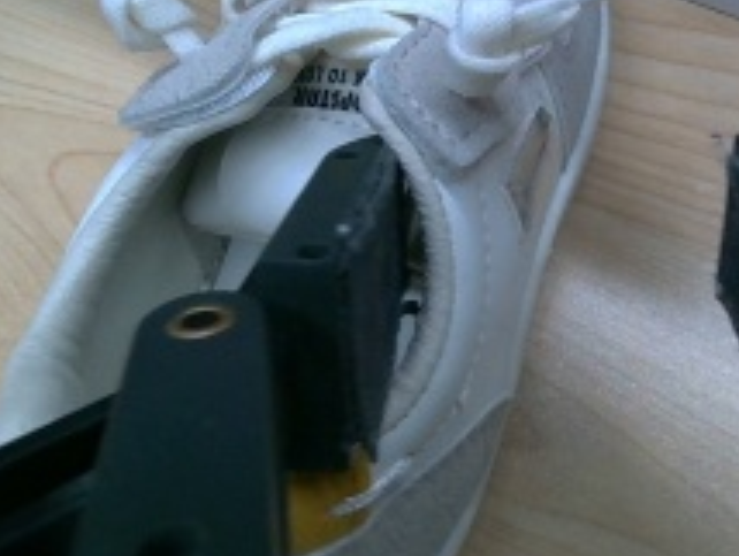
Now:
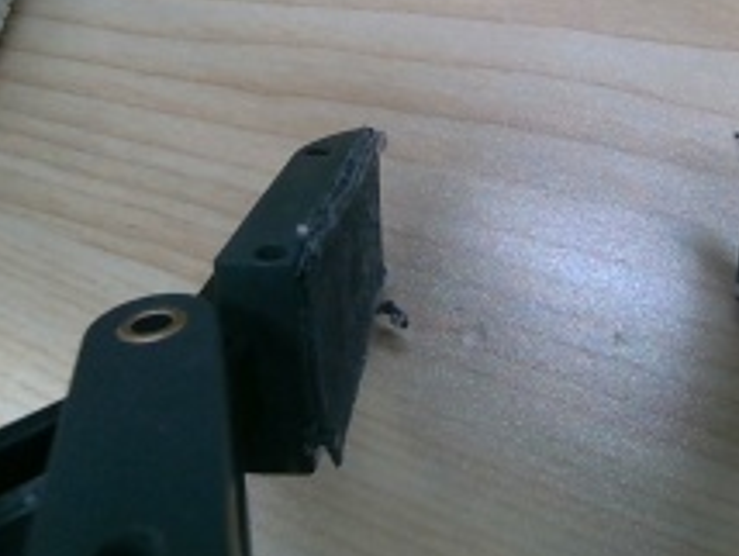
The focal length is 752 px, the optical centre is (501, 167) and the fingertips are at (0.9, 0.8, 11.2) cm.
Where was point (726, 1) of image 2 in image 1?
out of view
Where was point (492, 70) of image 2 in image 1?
out of view
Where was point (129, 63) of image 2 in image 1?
[695, 123]
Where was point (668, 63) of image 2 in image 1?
out of view
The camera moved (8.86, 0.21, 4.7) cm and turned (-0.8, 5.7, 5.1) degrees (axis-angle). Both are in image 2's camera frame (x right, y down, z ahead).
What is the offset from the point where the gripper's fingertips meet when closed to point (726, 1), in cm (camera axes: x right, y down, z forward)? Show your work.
Same point in image 1: out of view, so can't triangulate
Depth by eye ≈ 13.3 cm
Right of the camera = (x - centre x) · depth / focal length = (726 - 501) · 13.3 / 752 = 4.0 cm
Down from the camera = (y - centre y) · depth / focal length = (1 - 167) · 13.3 / 752 = -2.9 cm
From the fingertips = (right, down, depth) - fingertips = (4.0, -2.9, 13.3) - (0.9, 0.8, 11.2) = (3.1, -3.7, 2.1) cm
Between the fingers? no
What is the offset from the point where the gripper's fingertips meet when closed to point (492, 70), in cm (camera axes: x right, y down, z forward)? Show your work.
Same point in image 1: out of view, so can't triangulate
Depth by eye ≈ 12.5 cm
Right of the camera = (x - centre x) · depth / focal length = (492 - 501) · 12.5 / 752 = -0.1 cm
Down from the camera = (y - centre y) · depth / focal length = (70 - 167) · 12.5 / 752 = -1.6 cm
From the fingertips = (right, down, depth) - fingertips = (-0.1, -1.6, 12.5) - (0.9, 0.8, 11.2) = (-1.0, -2.4, 1.3) cm
Between the fingers? no
